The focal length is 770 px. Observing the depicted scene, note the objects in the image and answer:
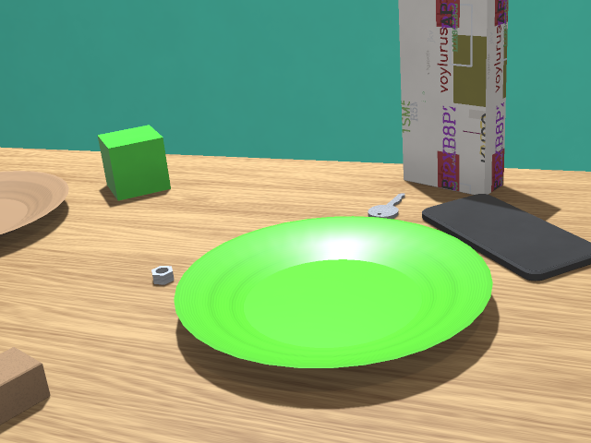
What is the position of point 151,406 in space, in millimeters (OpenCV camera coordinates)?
(-86, 111, 462)

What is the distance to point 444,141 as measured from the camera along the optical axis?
2.375ft

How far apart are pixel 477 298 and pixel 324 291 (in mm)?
114

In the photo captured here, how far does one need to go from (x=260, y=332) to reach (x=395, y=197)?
0.838 feet

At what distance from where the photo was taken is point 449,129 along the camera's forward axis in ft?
2.35

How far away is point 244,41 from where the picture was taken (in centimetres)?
113.9

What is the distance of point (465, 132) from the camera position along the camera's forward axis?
705 millimetres

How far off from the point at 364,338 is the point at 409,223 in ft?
0.49

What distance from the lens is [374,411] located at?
44.2 cm

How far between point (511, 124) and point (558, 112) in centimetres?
6.2

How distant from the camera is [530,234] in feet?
2.02

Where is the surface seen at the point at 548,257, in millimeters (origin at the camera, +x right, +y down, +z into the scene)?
(187, 27, 579)

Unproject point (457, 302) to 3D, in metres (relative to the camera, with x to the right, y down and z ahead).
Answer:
(0.108, 0.054, 0.519)

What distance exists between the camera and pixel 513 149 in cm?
106.4

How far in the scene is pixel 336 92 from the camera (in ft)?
3.67

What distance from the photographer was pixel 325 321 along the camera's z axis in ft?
1.73
